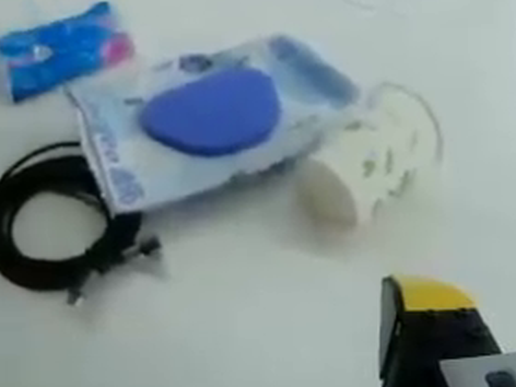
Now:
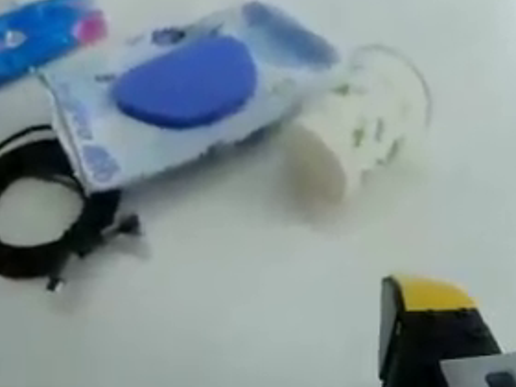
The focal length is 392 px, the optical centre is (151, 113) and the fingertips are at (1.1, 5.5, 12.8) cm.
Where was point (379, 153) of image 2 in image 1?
[390, 185]
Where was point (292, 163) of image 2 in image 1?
[309, 193]
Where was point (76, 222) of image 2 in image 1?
[98, 240]
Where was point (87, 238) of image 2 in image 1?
[107, 256]
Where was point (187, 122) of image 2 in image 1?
[211, 151]
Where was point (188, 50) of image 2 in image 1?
[215, 80]
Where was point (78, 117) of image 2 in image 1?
[106, 138]
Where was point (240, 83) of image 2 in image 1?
[265, 116]
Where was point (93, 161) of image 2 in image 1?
[118, 183]
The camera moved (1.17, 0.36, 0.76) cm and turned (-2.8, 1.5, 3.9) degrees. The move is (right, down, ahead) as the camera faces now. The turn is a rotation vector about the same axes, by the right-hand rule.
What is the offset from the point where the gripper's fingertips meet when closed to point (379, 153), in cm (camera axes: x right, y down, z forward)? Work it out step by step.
Match in image 1: (390, 185)
Lens distortion: too large to triangulate
Depth ≈ 18.7 cm
Right of the camera ≈ 12.4 cm
Down from the camera ≈ 2.2 cm
Offset = (right, down, depth) - fingertips = (12.4, 2.2, 18.7) - (1.1, 5.5, 12.8) = (11.3, -3.3, 5.9) cm
Would the fingertips close on that exact spot? no
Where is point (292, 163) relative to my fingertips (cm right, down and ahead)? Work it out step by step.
Match in image 1: (309, 193)
Lens distortion: too large to triangulate
Depth ≈ 22.9 cm
Right of the camera ≈ 8.7 cm
Down from the camera ≈ 3.1 cm
Offset = (right, down, depth) - fingertips = (8.7, 3.1, 22.9) - (1.1, 5.5, 12.8) = (7.6, -2.4, 10.1) cm
Would the fingertips close on that exact spot? no
